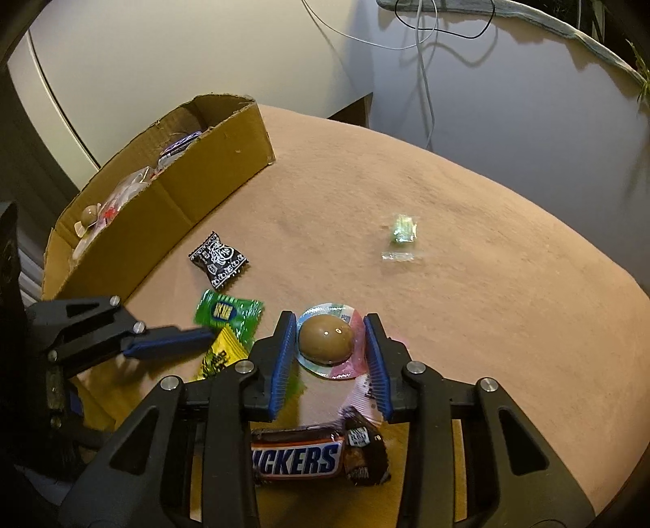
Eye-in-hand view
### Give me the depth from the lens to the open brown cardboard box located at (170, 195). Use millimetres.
~153 millimetres

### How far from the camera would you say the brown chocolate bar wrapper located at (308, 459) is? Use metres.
~0.080 metres

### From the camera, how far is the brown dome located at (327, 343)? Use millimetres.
~114 millimetres

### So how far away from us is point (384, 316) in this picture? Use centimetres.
~12.8 centimetres

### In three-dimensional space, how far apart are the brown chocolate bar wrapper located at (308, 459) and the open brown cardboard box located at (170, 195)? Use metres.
~0.182 metres

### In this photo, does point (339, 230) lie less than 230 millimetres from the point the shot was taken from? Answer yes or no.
Yes

